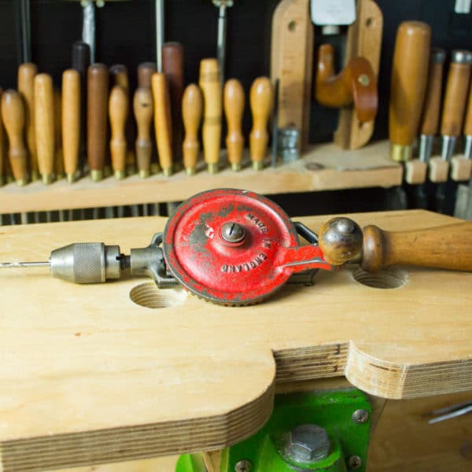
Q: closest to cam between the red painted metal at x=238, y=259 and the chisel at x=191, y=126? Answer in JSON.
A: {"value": "red painted metal"}
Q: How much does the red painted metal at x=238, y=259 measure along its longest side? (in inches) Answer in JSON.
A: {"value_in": 4.8}
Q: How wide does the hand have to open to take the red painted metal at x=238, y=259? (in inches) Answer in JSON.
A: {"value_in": 3.3}
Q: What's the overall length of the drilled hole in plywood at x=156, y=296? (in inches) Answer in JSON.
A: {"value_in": 1.6}
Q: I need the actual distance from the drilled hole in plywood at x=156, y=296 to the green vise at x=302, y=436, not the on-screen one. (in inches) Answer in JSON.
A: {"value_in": 5.8}
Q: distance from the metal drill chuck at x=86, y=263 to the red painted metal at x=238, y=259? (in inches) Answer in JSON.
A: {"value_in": 4.3}
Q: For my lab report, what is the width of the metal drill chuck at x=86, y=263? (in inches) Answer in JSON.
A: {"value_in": 1.1}
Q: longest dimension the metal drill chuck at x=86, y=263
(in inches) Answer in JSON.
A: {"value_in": 2.1}
